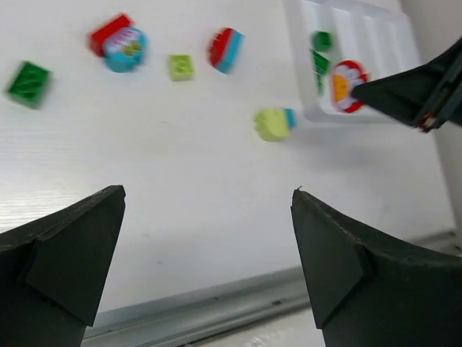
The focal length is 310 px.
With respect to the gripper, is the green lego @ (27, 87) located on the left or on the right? left
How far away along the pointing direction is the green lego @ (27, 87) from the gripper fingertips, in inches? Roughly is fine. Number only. 9
